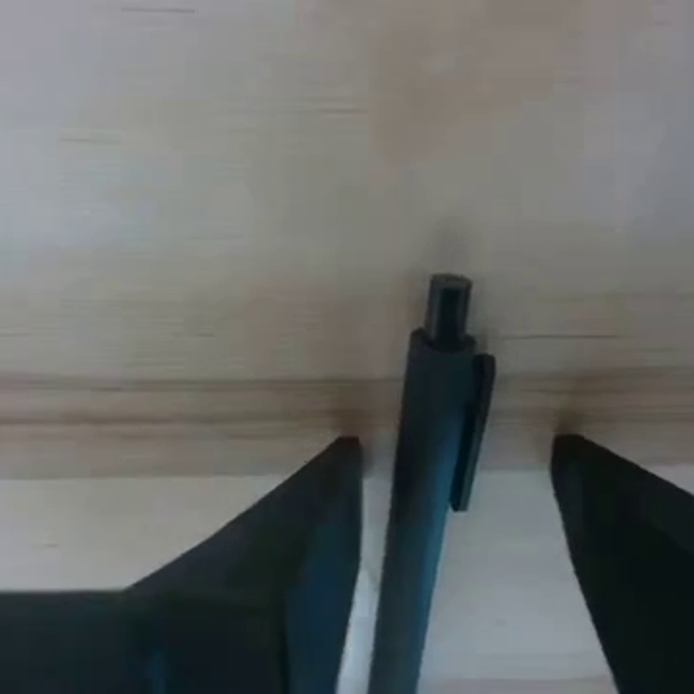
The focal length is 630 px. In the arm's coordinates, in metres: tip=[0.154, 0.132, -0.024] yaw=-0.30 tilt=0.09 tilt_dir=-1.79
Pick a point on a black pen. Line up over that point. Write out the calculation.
Black pen: pixel (428, 482)
Going straight down, the gripper lands at: (460, 456)
Offset right in the image ≈ -0.007 m
Offset up in the image ≈ 0.005 m (as if seen from straight overhead; perspective puts the point's pixel below the landing spot)
Image right, in the arm's axes = (cos(yaw), sin(yaw)) = (cos(-0.30), sin(-0.30)) = (0.955, -0.296)
Image up, in the arm's axes = (-sin(yaw), cos(yaw)) = (0.296, 0.955)
Move = offset right · image right + offset up · image up = -0.007 · (0.955, -0.296) + 0.005 · (0.296, 0.955) = (-0.005, 0.007) m
Target = tip + move = (0.154, 0.132) + (-0.005, 0.007) = (0.149, 0.139) m
Distance to move = √((-0.005)² + 0.007²) = 0.009 m
Lined up before the move (within 0.02 m)? 0.009 < 0.02, so yes
